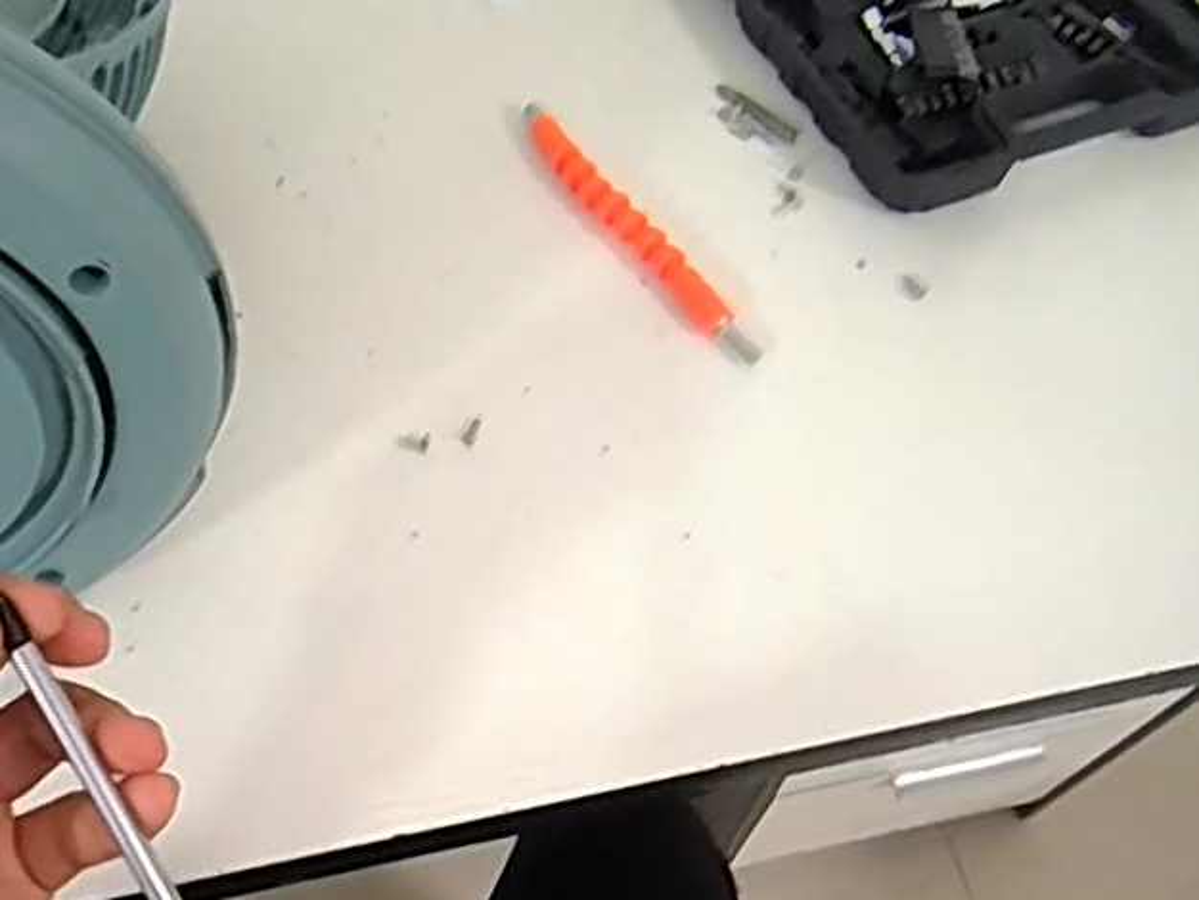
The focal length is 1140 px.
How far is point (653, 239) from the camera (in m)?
0.494
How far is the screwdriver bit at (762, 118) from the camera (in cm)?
54.9
